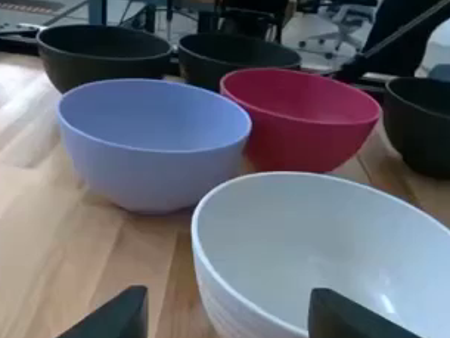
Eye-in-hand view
### Verify: width of the lavender bowl near (155, 135) > 2 in? Return a boolean.
True

### For the log: distance between the lavender bowl near (155, 135) and the white bowl near (297, 232) in inches?
Approximately 7.2 in.

### what's the real distance the black bowl near (93, 45) to the red-pink bowl near (316, 136)
[inches]
Approximately 13.4 in.

